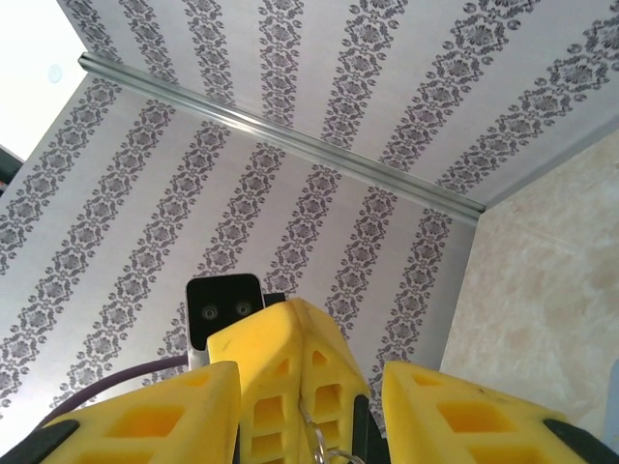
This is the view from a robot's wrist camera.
depth check: pixel (202, 309) beyond pixel (126, 253)?
no
Work out how far pixel (471, 419) is from the camera's viewpoint. In cm, please. Just the number.
7.2
camera to pixel (76, 380) distance pls
In cm, please. Just the number.
70.3
